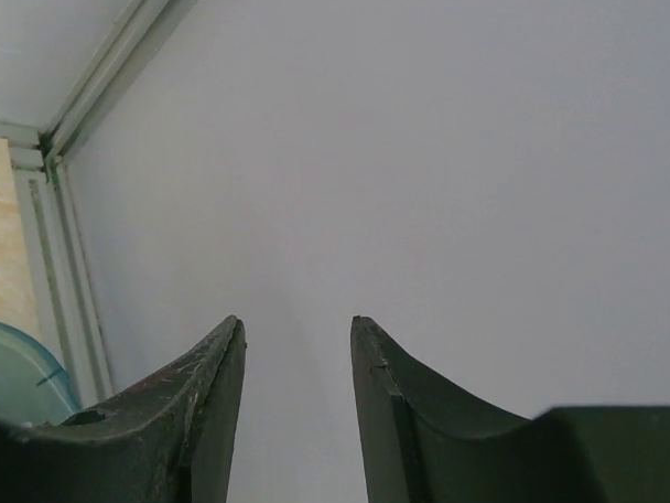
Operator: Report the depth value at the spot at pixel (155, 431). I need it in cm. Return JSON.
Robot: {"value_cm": 6.0}
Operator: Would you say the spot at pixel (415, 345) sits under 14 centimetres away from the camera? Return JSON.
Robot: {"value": false}
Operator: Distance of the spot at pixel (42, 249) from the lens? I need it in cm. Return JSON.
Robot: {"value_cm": 49.1}
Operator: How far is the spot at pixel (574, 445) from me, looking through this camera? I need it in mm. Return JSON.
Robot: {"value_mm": 34}
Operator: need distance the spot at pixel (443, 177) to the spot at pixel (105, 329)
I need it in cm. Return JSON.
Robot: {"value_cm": 41.7}
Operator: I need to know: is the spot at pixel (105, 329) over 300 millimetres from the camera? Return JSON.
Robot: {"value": true}
